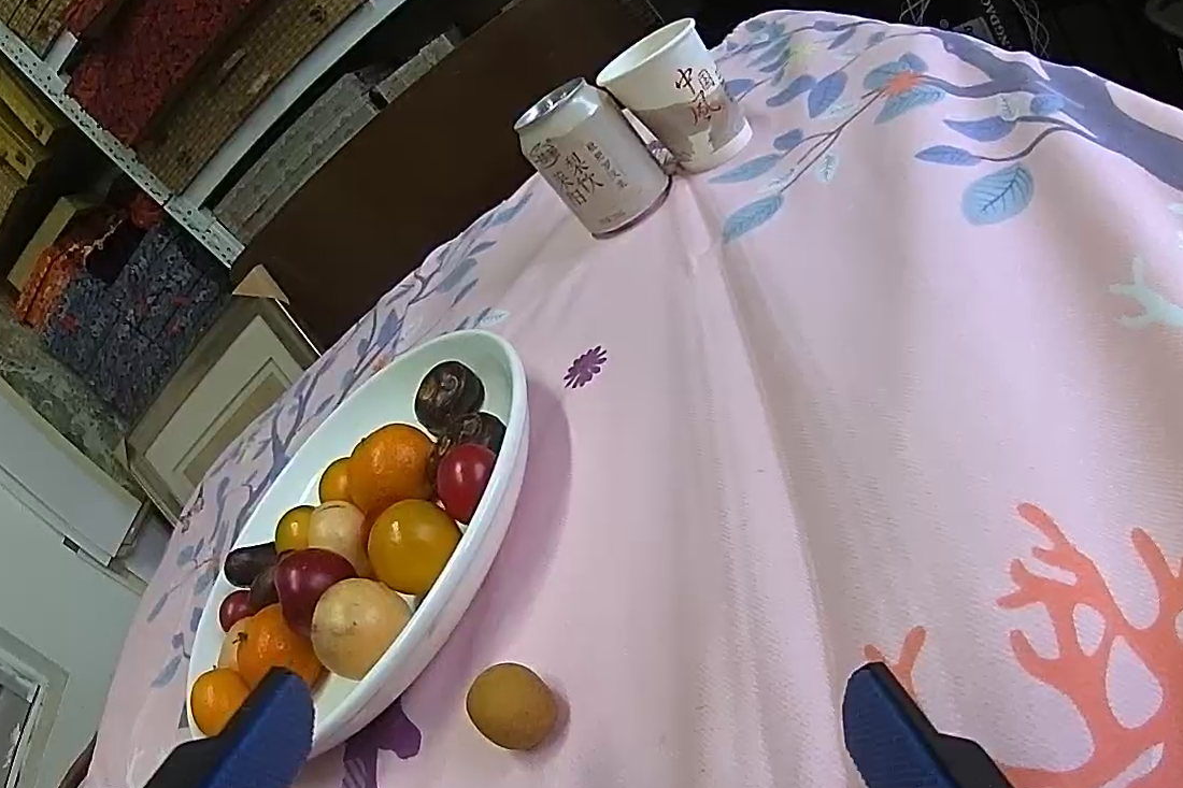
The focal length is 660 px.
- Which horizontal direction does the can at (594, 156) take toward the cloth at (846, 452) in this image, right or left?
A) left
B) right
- B) right
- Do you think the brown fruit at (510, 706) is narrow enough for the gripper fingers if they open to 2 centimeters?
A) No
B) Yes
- A) No
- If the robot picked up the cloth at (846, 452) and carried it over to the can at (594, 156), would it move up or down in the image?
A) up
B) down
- A) up
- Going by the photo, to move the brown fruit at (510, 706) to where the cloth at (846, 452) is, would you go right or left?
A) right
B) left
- A) right
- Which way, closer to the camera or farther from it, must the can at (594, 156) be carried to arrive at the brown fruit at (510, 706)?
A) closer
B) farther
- A) closer
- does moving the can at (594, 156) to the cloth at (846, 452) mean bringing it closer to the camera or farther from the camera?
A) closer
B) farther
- A) closer
